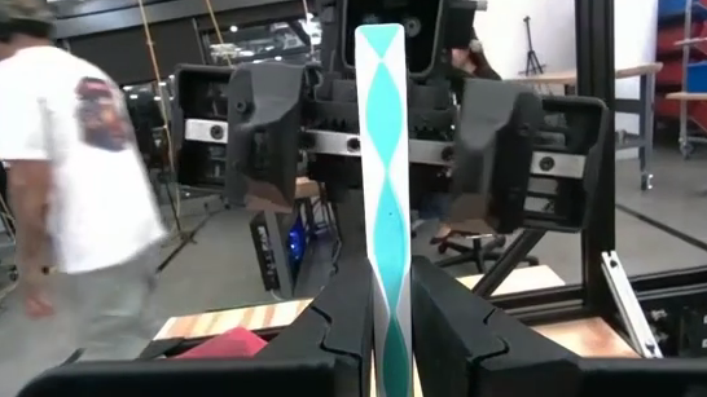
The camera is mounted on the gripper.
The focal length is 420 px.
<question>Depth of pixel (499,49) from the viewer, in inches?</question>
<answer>188.2 in</answer>
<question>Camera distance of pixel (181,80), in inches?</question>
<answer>7.3 in</answer>
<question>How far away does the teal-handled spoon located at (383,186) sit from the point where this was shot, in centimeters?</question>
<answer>9.1 cm</answer>
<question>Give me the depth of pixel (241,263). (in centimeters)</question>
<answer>327.3 cm</answer>
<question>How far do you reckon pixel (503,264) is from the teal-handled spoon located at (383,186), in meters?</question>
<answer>0.594 m</answer>
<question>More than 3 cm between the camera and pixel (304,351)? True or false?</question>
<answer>true</answer>
